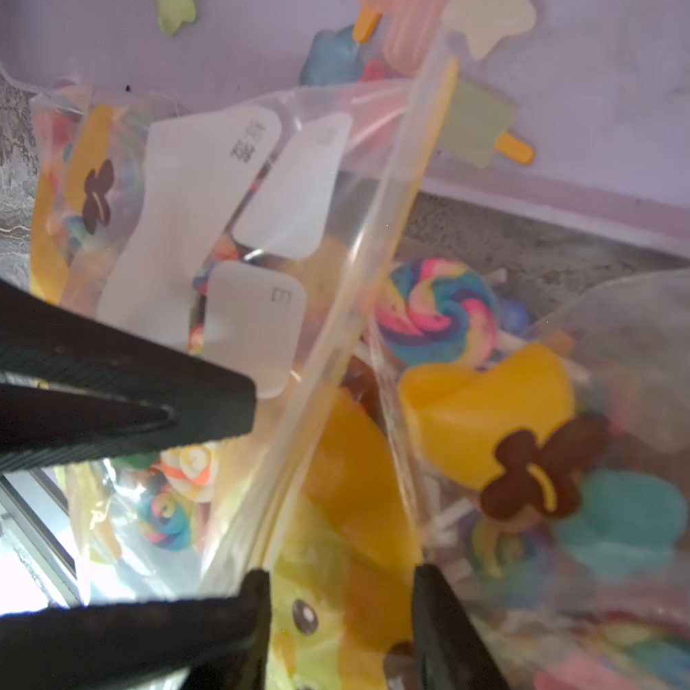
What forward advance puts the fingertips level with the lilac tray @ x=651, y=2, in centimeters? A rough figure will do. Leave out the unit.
5
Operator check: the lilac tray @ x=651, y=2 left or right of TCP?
right
